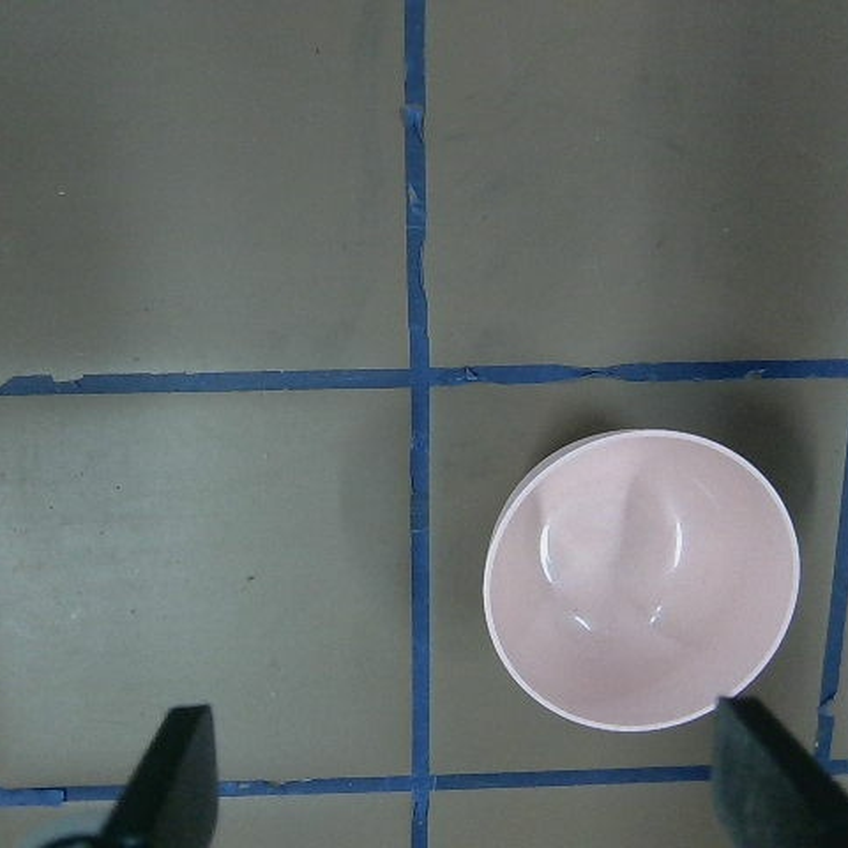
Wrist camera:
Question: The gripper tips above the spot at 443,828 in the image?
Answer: Yes.

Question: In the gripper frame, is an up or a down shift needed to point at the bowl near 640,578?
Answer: Move down.

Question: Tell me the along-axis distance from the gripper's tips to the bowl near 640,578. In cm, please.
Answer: 28.1 cm or so.

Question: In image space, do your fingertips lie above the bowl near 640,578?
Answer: No.

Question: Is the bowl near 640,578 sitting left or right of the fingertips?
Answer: Right, that's it.

